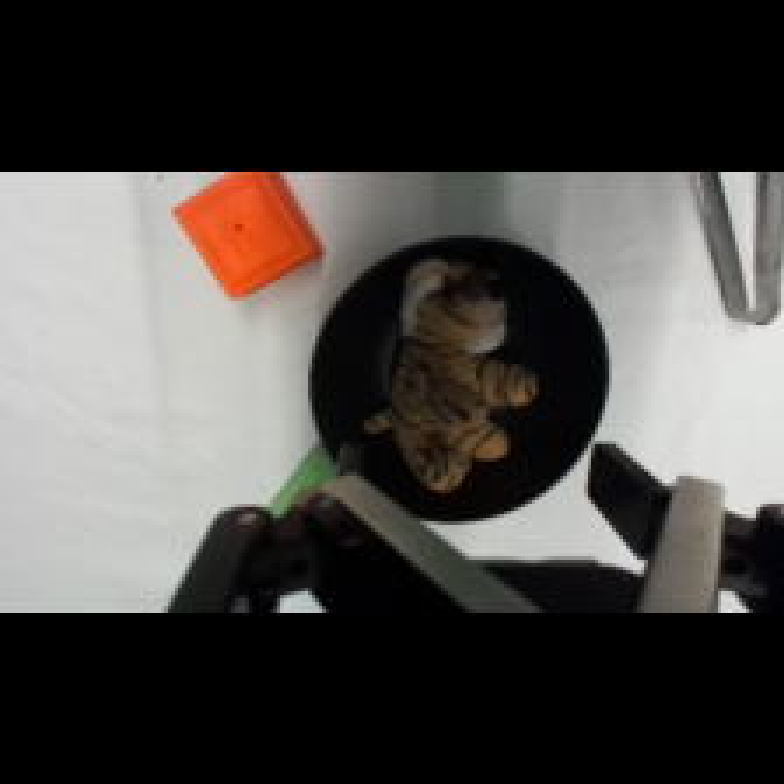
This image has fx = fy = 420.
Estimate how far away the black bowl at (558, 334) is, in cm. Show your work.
Physical size: about 17.5 cm
Edges: (347, 290), (576, 457)
Size in the image = sqrt((576 - 347)^2 + (457 - 290)^2) = 283 px
Depth = focal length * physical size / size in the image = 420 * 17.5 / 283 = 26.0 cm
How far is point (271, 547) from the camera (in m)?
0.099
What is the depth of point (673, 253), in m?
0.289
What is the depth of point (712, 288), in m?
0.296
